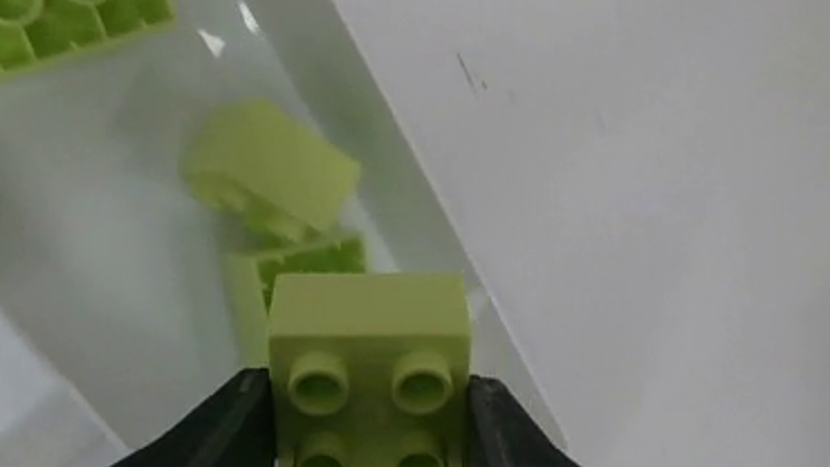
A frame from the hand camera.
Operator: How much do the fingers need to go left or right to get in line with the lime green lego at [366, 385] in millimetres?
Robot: 2 millimeters to the right
